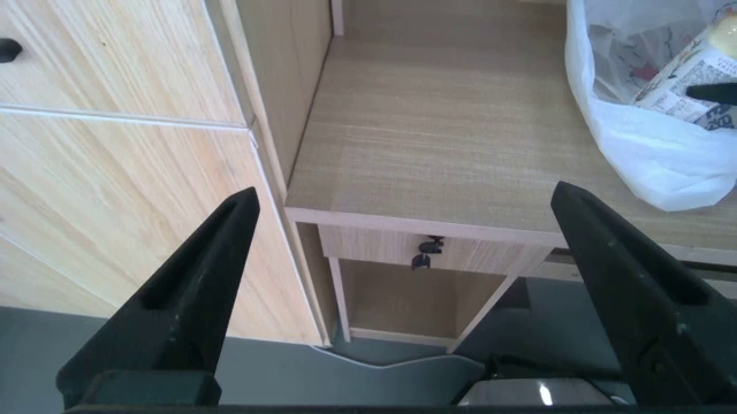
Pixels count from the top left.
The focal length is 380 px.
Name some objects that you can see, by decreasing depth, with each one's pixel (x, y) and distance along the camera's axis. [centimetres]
1. wooden cabinet: [439, 138], 47.1 cm
2. wooden cabinet: [90, 209], 46.6 cm
3. white plastic bag: [670, 163], 38.9 cm
4. wooden cabinet: [152, 59], 27.0 cm

